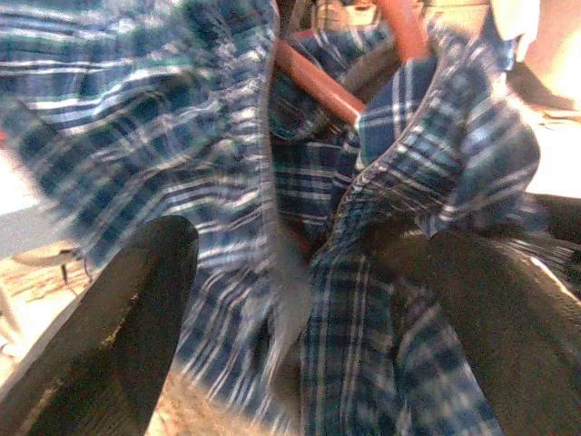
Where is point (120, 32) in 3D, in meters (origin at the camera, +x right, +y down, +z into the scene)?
(-0.063, -0.067, 0.132)

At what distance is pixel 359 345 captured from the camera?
0.174 metres

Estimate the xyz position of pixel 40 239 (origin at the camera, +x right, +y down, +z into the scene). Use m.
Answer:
(-0.218, 0.019, 0.316)

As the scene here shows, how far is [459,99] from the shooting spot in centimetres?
11.5

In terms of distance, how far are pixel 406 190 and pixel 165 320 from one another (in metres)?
0.097

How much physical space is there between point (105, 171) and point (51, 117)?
2.6cm

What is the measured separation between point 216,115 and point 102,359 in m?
0.111

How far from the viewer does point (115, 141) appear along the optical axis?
140mm

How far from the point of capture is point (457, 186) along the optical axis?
123 mm

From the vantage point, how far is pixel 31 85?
0.139 meters

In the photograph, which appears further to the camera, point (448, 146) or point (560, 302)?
point (448, 146)

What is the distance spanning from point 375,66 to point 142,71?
9.0 centimetres

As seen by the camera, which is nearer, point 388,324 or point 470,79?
point 470,79

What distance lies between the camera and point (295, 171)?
0.539ft

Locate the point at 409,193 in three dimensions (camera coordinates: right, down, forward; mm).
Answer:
(43, -9, 137)

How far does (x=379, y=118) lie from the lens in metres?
0.132

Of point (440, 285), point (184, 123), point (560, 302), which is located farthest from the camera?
point (184, 123)

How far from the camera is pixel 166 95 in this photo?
146 millimetres

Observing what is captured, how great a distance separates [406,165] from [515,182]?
0.034 meters

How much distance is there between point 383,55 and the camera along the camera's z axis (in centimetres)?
14.2

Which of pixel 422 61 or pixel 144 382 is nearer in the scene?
pixel 144 382

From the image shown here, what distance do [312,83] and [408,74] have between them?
0.133 feet

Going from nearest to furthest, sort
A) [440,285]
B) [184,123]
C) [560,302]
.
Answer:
[560,302]
[440,285]
[184,123]
